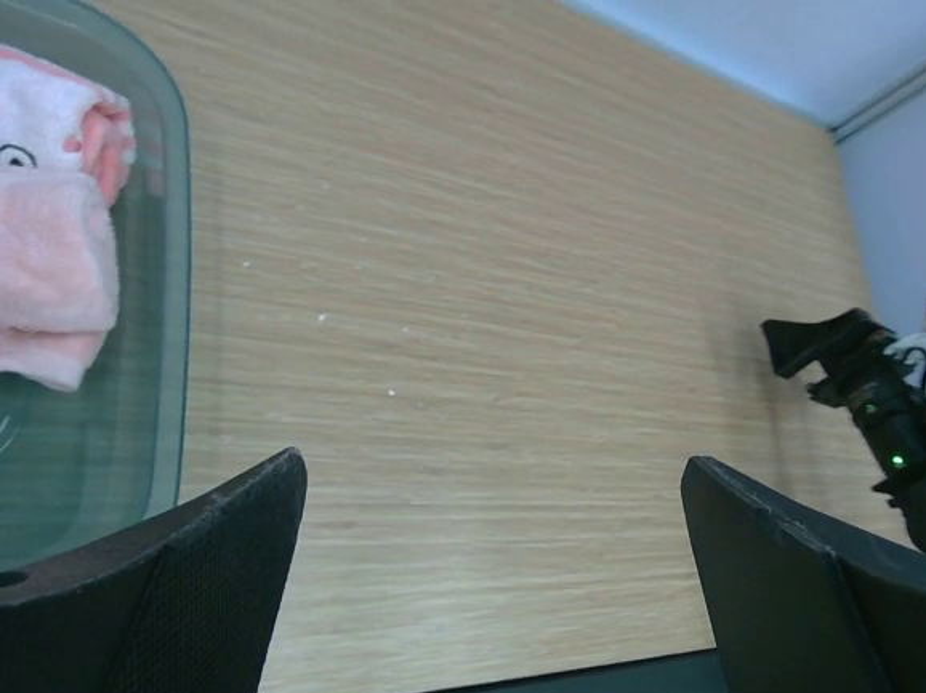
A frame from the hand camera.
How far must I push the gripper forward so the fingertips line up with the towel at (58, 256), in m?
Approx. 0.166m
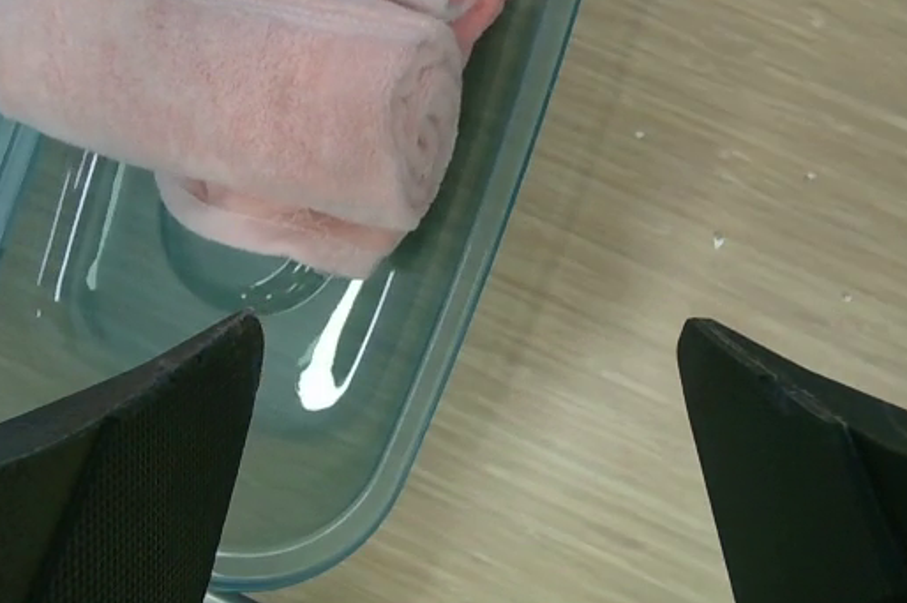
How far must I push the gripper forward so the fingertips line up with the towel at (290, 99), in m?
Approx. 0.118m
